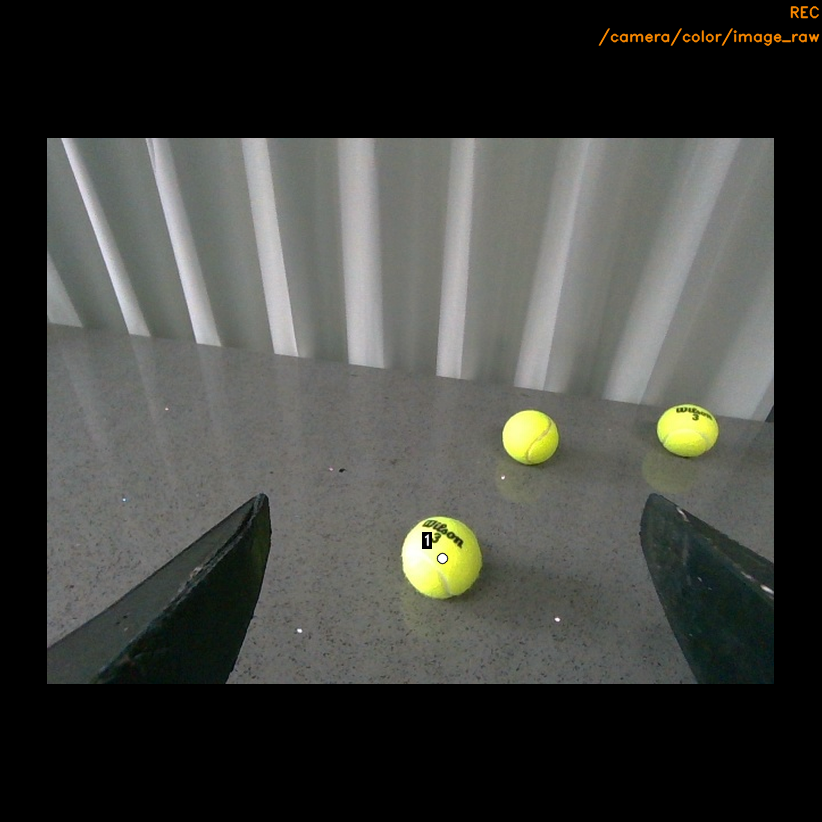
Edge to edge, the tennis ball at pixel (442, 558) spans 6.8 centimetres.
